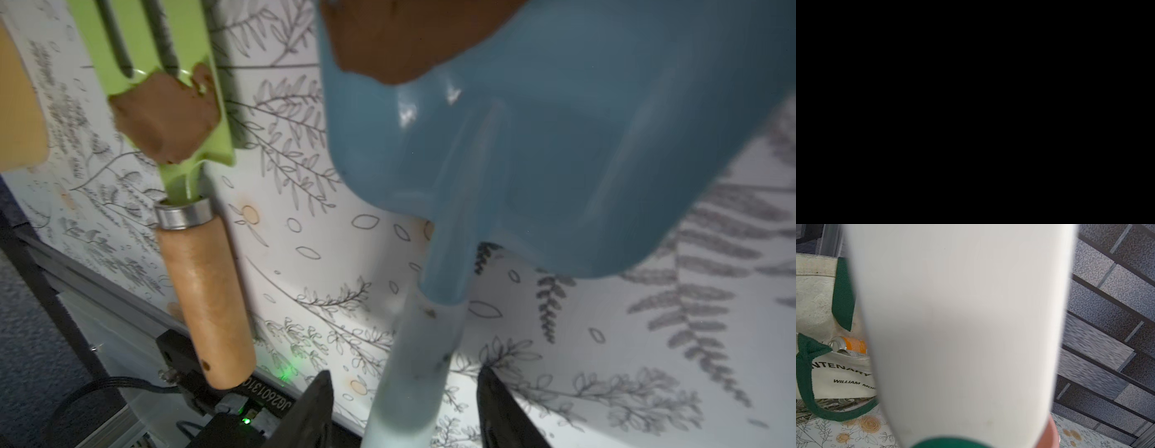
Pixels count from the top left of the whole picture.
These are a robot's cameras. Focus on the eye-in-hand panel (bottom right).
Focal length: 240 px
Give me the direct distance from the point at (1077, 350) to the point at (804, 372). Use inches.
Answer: 28.9in
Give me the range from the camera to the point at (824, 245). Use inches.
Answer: 22.4in
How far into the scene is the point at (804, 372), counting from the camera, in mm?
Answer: 266mm
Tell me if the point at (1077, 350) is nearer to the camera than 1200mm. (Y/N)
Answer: Y
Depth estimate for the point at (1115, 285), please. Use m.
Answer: 0.709m
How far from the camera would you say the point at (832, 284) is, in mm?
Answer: 411mm
